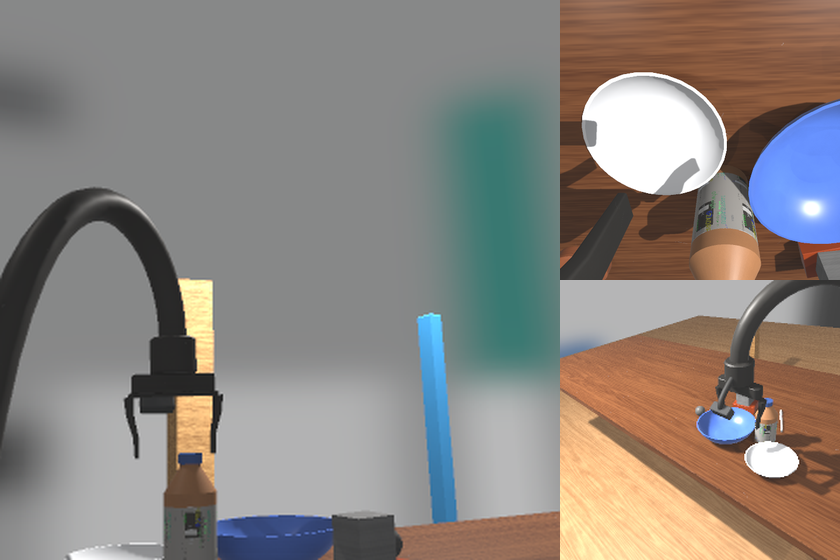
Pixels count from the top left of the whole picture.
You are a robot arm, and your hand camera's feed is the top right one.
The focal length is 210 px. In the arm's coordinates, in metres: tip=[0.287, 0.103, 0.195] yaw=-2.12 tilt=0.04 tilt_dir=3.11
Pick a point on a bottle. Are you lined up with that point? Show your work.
Bottle: at (724, 230)
Where the gripper would land: (731, 96)
Offset right in the picture ≈ -0.009 m
Offset up in the picture ≈ -0.090 m
Picture right, in the arm's axes = (cos(yaw), sin(yaw)) = (cos(-2.12), sin(-2.12)) = (-0.522, -0.853)
Picture up, in the arm's axes = (-sin(yaw), cos(yaw)) = (0.853, -0.522)
Move = offset right × picture right + offset up × picture up = -0.009 × (-0.522, -0.853) + (-0.090) × (0.853, -0.522) = (-0.072, 0.055) m
Goal = tip + move = (0.287, 0.103) + (-0.072, 0.055) = (0.215, 0.158) m
Distance to move = √((-0.072)² + 0.055²) = 0.091 m
Lined up (within 0.02 m)? 0.091 ≥ 0.02, so no
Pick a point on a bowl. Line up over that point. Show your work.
Bowl: at (654, 133)
Where the gripper would land: (731, 96)
Offset right in the picture ≈ -0.087 m
Offset up in the picture ≈ -0.042 m
Picture right, in the arm's axes = (cos(yaw), sin(yaw)) = (cos(-2.12), sin(-2.12)) = (-0.522, -0.853)
Picture up, in the arm's axes = (-sin(yaw), cos(yaw)) = (0.853, -0.522)
Move = offset right × picture right + offset up × picture up = -0.087 × (-0.522, -0.853) + (-0.042) × (0.853, -0.522) = (0.010, 0.096) m
Goal = tip + move = (0.287, 0.103) + (0.010, 0.096) = (0.297, 0.199) m
Distance to move = √(0.010² + 0.096²) = 0.097 m
Lined up to begin with (within 0.02 m)? 0.097 ≥ 0.02, so no
